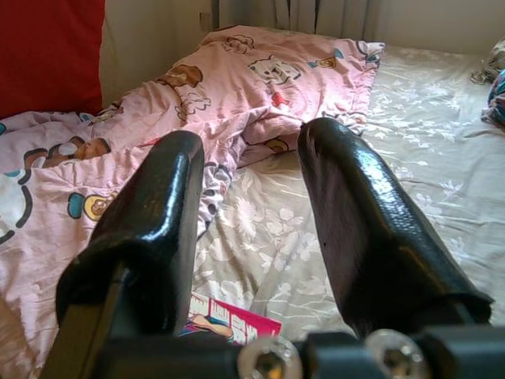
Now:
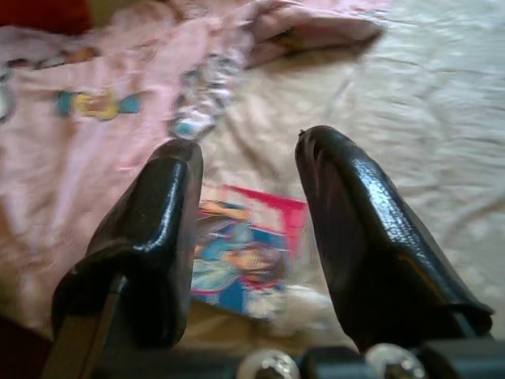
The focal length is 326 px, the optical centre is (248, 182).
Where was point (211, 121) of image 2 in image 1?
[204, 228]
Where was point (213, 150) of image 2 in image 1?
[203, 258]
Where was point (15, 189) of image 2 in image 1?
[29, 291]
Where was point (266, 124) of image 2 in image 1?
[252, 231]
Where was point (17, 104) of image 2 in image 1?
[34, 204]
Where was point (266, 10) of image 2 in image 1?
[258, 119]
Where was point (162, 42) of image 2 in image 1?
hidden
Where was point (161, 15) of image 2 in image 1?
[166, 104]
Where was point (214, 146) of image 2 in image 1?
[205, 254]
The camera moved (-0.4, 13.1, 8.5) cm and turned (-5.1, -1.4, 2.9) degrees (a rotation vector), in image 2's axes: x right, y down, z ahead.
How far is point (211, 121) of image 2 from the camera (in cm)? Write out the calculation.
In image 1: (204, 228)
Lens distortion: small
With the camera's turn undone = (204, 228) rotated by (5.1, 1.4, -2.9) degrees = (214, 201)
Parallax in y = 201 - 121 = 80 px
Pixels from centre = 201 - 182 = 19 px
Depth = (focal length · move down - pixels from centre · move ahead) / parallax = (326 · 13.1 - 19 · 8.5) / 80 = (4270.6 - 161.5) / 80 = 4109.1 / 80 = 51.4 cm
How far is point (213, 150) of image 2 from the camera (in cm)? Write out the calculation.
In image 1: (203, 258)
Lens distortion: small
With the camera's turn undone = (203, 258) rotated by (5.1, 1.4, -2.9) degrees = (215, 230)
Parallax in y = 230 - 150 = 80 px
Pixels from centre = 230 - 182 = 48 px
Depth = (focal length · move down - pixels from centre · move ahead) / parallax = (326 · 13.1 - 48 · 8.5) / 80 = (4270.6 - 408) / 80 = 3862.6 / 80 = 48.3 cm
